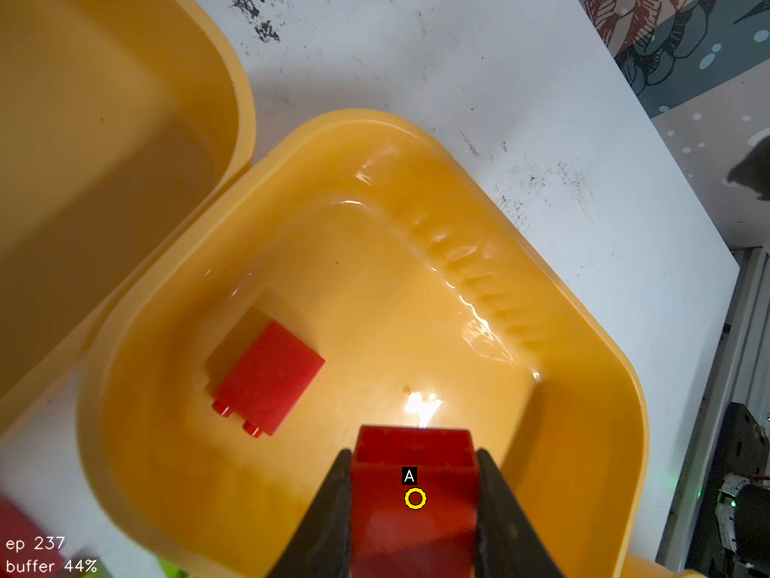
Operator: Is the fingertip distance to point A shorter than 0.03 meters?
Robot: yep
